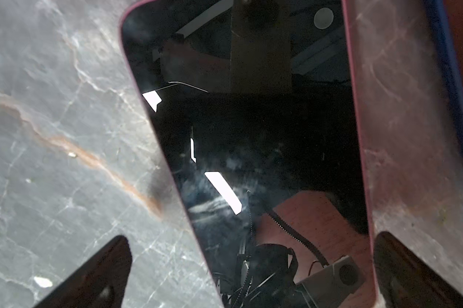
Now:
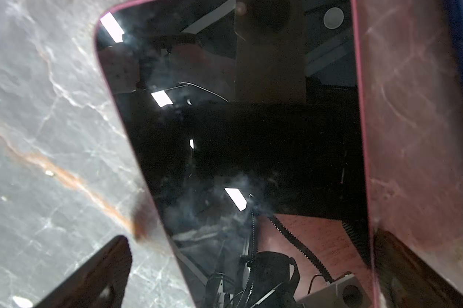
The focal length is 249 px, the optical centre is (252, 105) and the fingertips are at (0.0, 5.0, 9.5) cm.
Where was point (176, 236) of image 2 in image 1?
[193, 208]
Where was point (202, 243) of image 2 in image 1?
[216, 213]
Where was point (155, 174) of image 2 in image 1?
[172, 151]
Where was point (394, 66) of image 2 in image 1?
[381, 47]
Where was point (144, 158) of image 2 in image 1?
[162, 137]
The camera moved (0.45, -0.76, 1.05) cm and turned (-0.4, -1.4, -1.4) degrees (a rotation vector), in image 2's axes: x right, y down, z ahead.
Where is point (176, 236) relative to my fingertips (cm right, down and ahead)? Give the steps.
Match in image 1: (193, 208)
Lens distortion: small
With the camera's turn undone = (193, 208) rotated by (0.4, 1.4, 1.4) degrees = (197, 204)
Disparity in y = 204 − 236 = -32 px
Pixels from centre = 204 − 105 = 99 px
Depth = (focal length × move down − pixels from centre × move ahead) ÷ disparity = (249 × (-0.76) − 99 × 1.05) ÷ (-32) = (-189.24 − 103.95) ÷ (-32) = -293.19 ÷ (-32) = 9.2 cm
Right of the camera ≈ -2.8 cm
Down from the camera ≈ 4.5 cm
From the fingertips = (right, down, depth) − fingertips = (-2.8, 4.5, 9.2) − (0.0, 5.0, 9.5) = (-2.8, -0.5, -0.3) cm
If I closed now, would that point be between the fingertips? maybe
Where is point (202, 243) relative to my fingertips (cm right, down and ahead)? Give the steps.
Match in image 1: (216, 213)
Lens distortion: small
With the camera's turn undone = (216, 213) rotated by (0.4, 1.4, 1.4) degrees = (220, 210)
Disparity in y = 210 − 243 = -33 px
Pixels from centre = 210 − 105 = 105 px
Depth = (focal length × move down − pixels from centre × move ahead) ÷ disparity = (249 × (-0.76) − 105 × 1.05) ÷ (-33) = (-189.24 − 110.25) ÷ (-33) = -299.49 ÷ (-33) = 9.1 cm
Right of the camera ≈ -1.8 cm
Down from the camera ≈ 4.7 cm
From the fingertips = (right, down, depth) − fingertips = (-1.8, 4.7, 9.1) − (0.0, 5.0, 9.5) = (-1.8, -0.3, -0.4) cm
If I closed now, would that point be between the fingertips? yes
